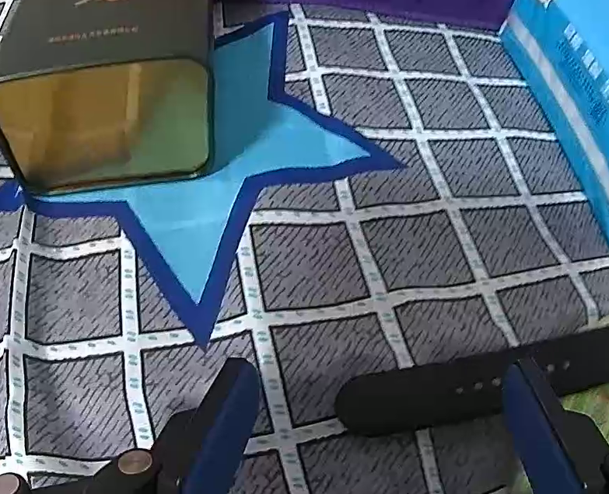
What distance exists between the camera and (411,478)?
0.135 meters

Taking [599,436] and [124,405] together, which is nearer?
[599,436]

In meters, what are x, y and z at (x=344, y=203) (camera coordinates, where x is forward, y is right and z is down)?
(0.184, 0.016, -0.017)

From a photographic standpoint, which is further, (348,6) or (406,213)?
(348,6)

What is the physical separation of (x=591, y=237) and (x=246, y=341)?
0.527ft

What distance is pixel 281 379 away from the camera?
145 mm

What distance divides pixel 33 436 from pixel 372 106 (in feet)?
0.618

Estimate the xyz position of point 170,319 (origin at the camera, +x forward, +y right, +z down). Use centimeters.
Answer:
(15.2, -4.4, 2.4)

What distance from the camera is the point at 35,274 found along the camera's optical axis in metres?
0.152

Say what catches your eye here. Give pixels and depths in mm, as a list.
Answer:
- strap (428,394): 139 mm

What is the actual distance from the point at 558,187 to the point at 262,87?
0.485ft

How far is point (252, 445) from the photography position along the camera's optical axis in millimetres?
136

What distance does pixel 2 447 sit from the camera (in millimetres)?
117

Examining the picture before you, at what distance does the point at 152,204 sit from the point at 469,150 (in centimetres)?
14.1

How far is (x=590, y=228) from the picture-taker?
0.196m

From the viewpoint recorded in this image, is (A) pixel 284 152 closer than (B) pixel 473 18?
Yes

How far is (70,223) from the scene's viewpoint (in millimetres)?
168

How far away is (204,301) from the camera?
0.157 meters
